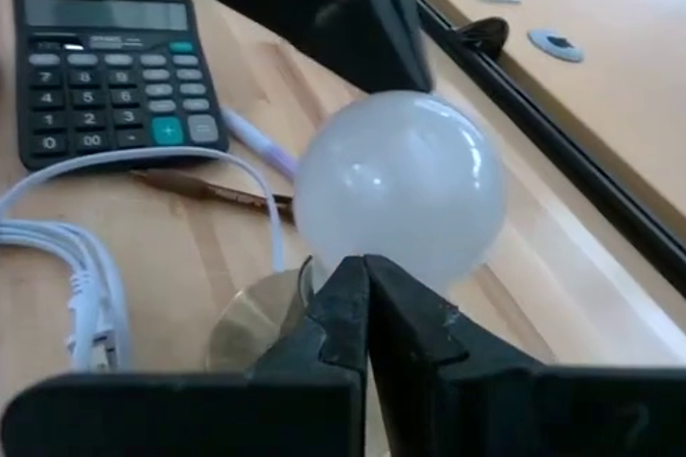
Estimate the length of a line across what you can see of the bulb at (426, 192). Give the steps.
Real span ≈ 6.2 cm
Opposite edges: (294, 190), (505, 194)
Span in the image = sqrt((505 - 294)^2 + (194 - 190)^2) = 211 px
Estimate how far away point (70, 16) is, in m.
0.310
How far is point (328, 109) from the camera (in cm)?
37.0
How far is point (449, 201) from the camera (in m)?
0.123
